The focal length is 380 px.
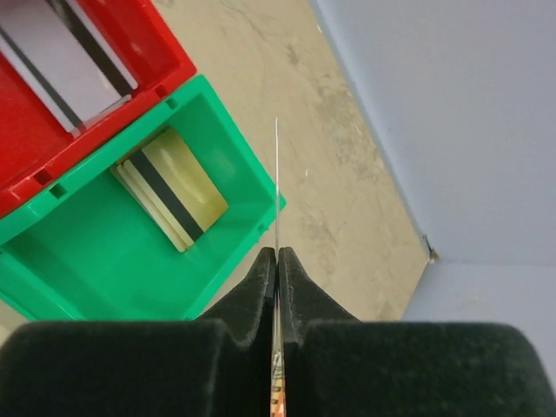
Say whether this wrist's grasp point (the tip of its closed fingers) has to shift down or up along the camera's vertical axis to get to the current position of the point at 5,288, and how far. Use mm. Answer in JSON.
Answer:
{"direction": "down", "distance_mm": 28}

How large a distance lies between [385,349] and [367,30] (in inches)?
20.17

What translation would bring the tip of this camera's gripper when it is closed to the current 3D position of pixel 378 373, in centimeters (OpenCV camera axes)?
(0.9, -0.4, -11.8)

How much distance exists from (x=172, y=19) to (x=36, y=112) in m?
0.15

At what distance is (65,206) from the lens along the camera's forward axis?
26.8 centimetres

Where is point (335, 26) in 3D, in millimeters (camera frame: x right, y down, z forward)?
(74, -235, 488)

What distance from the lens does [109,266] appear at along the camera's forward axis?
285 mm

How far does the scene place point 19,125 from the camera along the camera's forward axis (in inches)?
9.94

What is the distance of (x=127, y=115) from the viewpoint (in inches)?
8.94

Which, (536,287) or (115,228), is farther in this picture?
(536,287)

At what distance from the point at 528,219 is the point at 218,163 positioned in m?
0.44

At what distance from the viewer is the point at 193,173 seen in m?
0.32

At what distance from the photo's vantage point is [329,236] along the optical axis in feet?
1.52

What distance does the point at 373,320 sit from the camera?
0.52 metres

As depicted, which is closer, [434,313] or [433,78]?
[433,78]

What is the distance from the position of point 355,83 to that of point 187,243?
0.34m

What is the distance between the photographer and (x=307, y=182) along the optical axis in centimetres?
44.2

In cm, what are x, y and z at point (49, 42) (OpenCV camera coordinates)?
(-15.5, -11.3, 25.6)

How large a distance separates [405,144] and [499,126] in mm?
129

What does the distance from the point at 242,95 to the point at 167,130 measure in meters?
0.11

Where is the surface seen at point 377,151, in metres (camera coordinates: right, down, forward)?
(0.143, -0.082, 0.544)

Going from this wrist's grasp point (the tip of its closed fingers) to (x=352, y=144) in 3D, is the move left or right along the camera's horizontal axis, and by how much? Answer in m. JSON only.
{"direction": "right", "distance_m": 0.099}

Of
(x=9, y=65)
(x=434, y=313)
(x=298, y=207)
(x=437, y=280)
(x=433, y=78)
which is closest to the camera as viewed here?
(x=9, y=65)

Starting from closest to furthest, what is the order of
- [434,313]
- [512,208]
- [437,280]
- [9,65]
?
[9,65]
[512,208]
[434,313]
[437,280]

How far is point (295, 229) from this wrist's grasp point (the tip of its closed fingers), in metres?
0.28

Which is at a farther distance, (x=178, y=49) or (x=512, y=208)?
(x=512, y=208)

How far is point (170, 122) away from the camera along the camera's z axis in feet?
0.99
